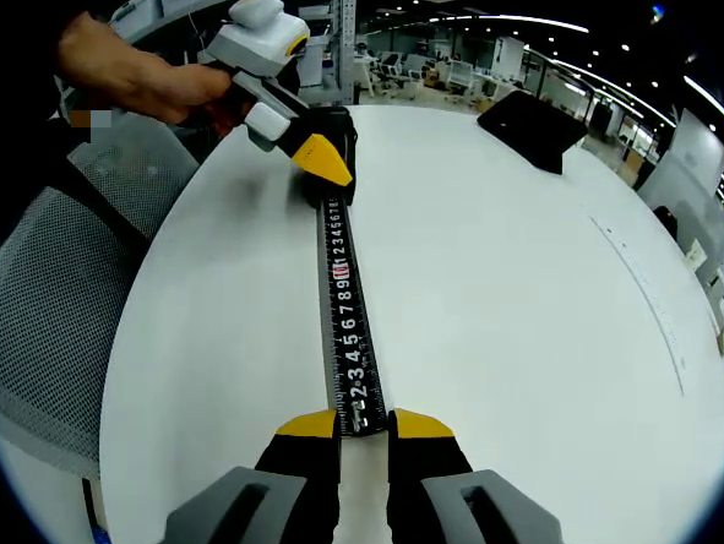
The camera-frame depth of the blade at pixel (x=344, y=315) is 14.5 cm.
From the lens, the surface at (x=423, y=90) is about 338.6 cm away.
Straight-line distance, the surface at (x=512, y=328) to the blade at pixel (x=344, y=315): 12.0 cm.
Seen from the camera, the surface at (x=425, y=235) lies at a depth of 21.7 cm.
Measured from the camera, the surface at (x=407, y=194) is 25.9 cm away.
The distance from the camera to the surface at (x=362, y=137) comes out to 36.3 cm.
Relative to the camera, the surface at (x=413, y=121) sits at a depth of 43.8 cm.
